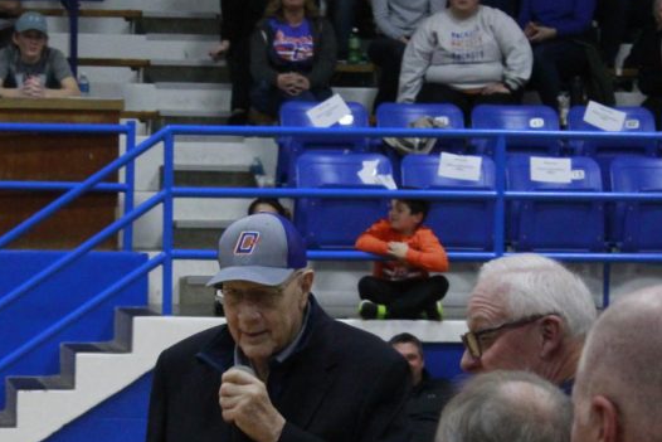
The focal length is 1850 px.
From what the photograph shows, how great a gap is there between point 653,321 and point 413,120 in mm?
9100

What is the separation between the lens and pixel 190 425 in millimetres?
3634

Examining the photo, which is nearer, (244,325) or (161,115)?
(244,325)

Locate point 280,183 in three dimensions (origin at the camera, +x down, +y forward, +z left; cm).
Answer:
(-22, 1096, 30)

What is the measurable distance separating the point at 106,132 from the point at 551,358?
754 cm

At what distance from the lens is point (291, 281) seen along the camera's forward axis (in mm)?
3536

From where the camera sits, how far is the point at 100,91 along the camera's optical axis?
1211 cm

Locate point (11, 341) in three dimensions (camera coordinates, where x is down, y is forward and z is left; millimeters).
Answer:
(652, 9937, 1725)

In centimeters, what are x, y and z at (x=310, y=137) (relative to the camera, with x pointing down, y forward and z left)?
(-48, 1080, 12)

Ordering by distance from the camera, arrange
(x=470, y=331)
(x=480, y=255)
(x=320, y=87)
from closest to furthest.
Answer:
(x=470, y=331)
(x=480, y=255)
(x=320, y=87)

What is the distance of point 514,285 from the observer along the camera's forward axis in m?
3.11

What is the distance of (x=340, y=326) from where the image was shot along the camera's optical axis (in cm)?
371

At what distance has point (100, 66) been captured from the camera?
12.5 m

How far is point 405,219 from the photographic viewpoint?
9700mm

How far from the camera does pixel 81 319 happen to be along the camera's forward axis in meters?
9.97

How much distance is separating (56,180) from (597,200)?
303 cm

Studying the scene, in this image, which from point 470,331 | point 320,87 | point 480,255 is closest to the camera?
point 470,331

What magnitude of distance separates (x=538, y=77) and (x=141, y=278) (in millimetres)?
3167

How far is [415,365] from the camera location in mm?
9289

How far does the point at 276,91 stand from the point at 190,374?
785 centimetres

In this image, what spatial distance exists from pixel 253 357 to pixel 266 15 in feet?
26.7

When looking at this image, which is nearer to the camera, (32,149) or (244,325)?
(244,325)

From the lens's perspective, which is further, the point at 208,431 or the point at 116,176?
the point at 116,176
